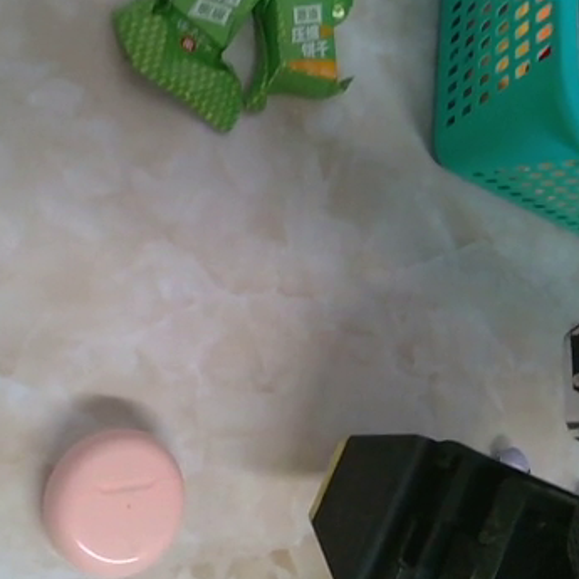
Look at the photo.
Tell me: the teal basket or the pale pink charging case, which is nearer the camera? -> The pale pink charging case
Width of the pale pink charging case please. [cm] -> 4.7 cm
